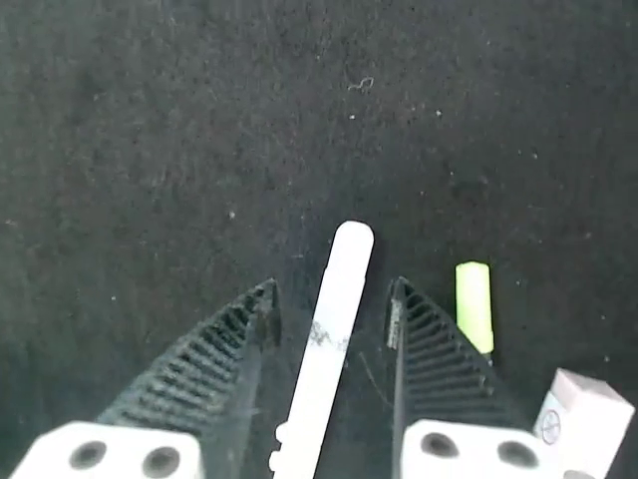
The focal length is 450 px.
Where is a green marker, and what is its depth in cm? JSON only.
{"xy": [473, 303], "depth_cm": 14.0}
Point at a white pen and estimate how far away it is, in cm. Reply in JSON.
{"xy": [334, 320], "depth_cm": 14.4}
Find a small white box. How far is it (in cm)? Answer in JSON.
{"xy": [580, 409], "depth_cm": 13.4}
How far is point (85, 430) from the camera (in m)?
0.08
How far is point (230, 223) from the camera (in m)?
0.15
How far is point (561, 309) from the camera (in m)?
0.14
